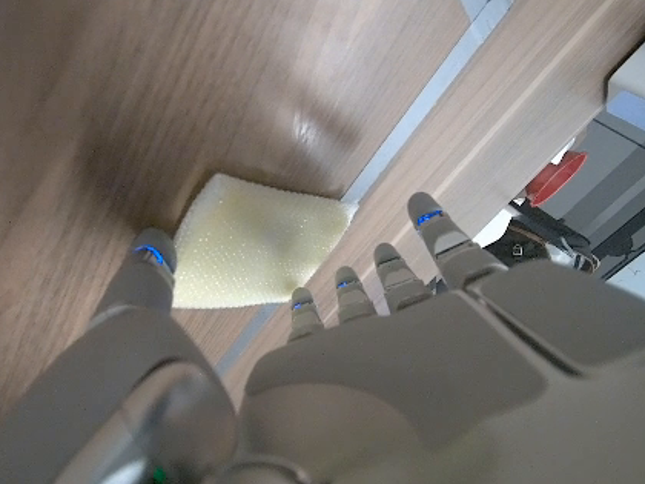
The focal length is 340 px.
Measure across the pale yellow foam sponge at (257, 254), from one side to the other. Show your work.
True span ≈ 6.6 cm
Opposite edges: (246, 305), (273, 189)
Span in pixels = √((273 − 246)² + (305 − 189)²) = 119 px
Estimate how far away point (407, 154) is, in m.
0.21
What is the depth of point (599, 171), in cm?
163.1
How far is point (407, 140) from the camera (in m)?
0.20
